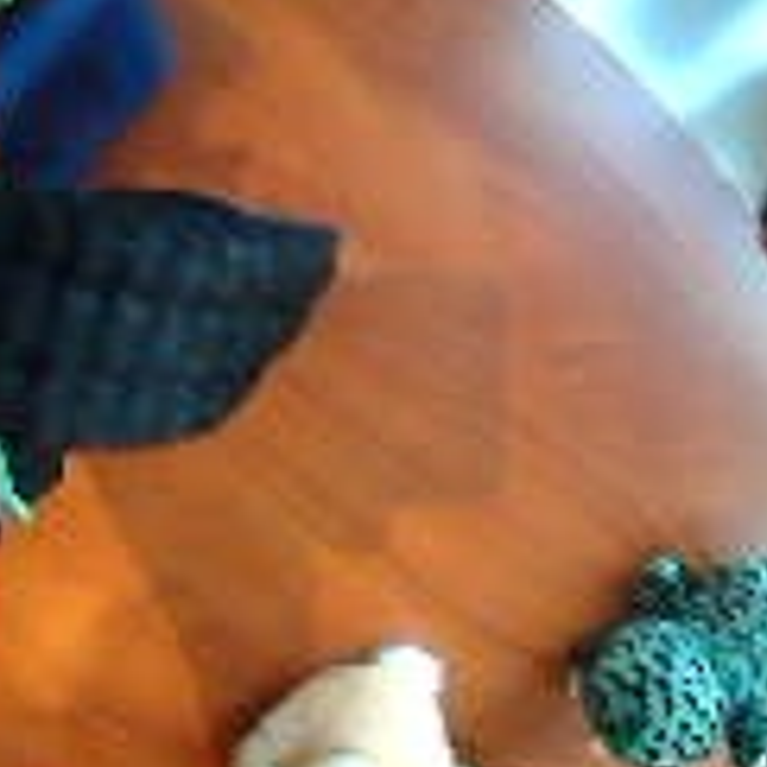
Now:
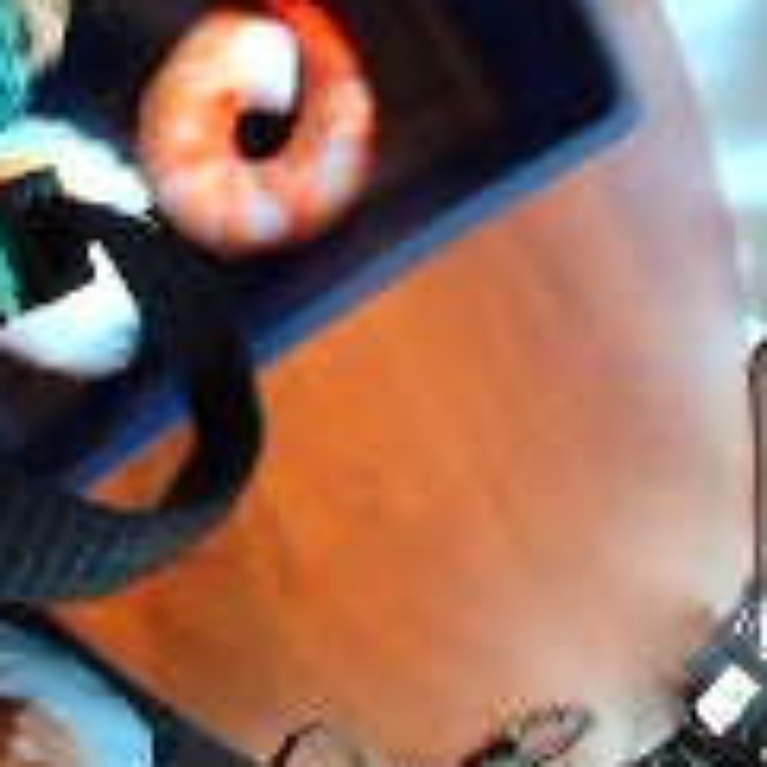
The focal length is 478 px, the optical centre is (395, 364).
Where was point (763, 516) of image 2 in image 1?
out of view
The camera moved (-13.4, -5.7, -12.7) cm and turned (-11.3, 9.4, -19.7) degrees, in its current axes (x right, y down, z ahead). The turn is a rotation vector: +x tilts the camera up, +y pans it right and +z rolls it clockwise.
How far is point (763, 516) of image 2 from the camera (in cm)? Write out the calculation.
In image 1: out of view, so can't triangulate
Depth by eye ≈ 45.1 cm
